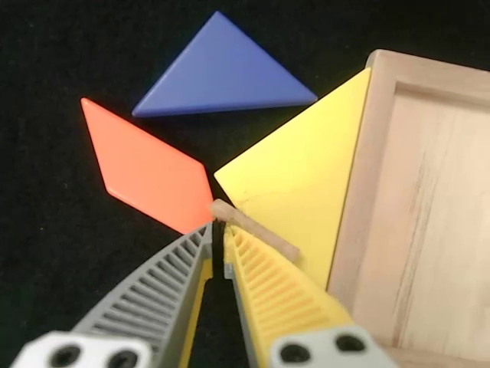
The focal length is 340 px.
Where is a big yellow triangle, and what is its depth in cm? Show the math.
Pixel: (288, 182)
Endpoints: (238, 156), (348, 179)
Apparent size = sqrt((348 - 238)**2 + (179 - 156)**2) = 112 px
Real size ~ 4.5 cm
Distance from the camera = focal length * real size / apparent size = 340 * 4.5 / 112 = 13.7 cm
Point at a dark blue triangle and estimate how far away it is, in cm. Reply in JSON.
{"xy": [222, 73], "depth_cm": 12.8}
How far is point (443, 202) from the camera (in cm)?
14.1
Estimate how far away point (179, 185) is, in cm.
12.8
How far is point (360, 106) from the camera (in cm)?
13.8
